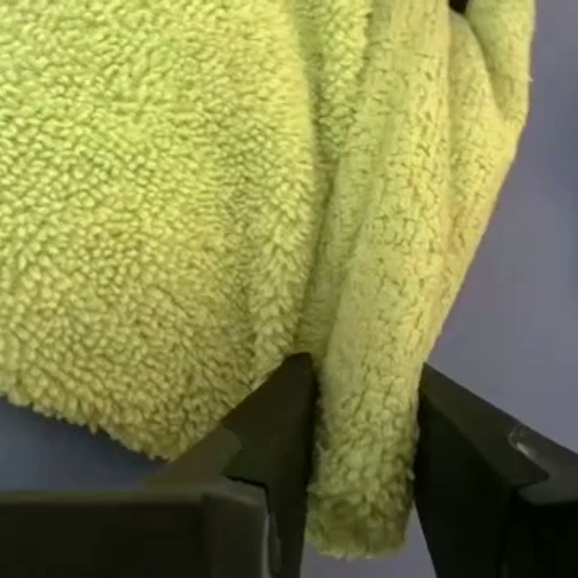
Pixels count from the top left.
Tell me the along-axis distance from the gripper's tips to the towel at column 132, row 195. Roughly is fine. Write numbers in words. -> one centimetre
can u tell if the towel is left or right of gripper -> left
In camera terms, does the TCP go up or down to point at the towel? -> up
